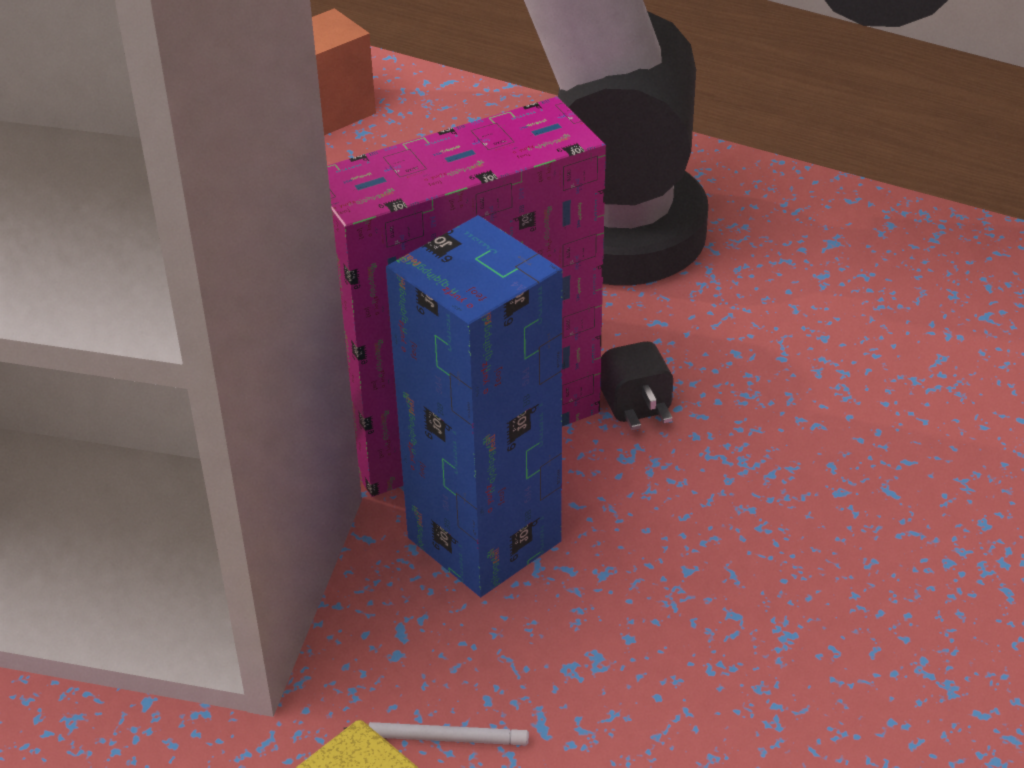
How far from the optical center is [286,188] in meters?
0.899

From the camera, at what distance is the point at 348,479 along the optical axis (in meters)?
1.094

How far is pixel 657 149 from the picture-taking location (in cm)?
121.9

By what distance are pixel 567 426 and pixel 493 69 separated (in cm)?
213.3

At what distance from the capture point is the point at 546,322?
0.974 metres

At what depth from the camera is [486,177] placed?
1.023 m

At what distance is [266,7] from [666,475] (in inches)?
17.59

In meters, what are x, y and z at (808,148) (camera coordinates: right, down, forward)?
(0.506, -0.402, 3.022)

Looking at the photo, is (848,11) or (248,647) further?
(848,11)

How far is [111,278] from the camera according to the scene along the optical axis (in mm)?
884

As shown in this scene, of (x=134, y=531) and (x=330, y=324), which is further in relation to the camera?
(x=134, y=531)

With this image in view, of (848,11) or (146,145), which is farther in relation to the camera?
(848,11)

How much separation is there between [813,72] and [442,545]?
230.3cm

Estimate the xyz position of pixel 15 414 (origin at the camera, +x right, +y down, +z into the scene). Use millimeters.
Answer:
(-324, 20, 1155)

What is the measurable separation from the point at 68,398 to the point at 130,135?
0.738ft

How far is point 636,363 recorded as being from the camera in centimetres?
116.8

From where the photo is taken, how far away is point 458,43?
10.817ft
